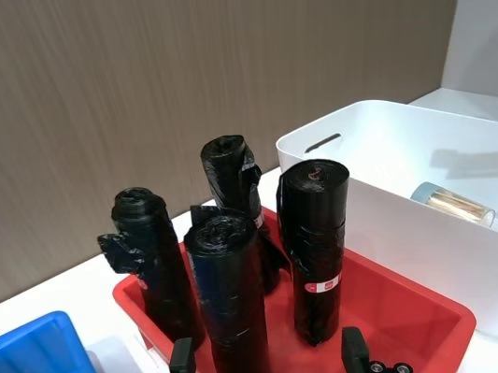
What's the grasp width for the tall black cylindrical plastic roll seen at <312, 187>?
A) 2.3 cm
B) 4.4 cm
B
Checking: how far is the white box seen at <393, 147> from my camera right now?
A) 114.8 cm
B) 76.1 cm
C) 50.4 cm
C
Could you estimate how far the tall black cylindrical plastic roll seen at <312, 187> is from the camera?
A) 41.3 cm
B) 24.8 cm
B
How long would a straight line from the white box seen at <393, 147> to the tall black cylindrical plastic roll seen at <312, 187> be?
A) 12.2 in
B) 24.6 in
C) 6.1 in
A
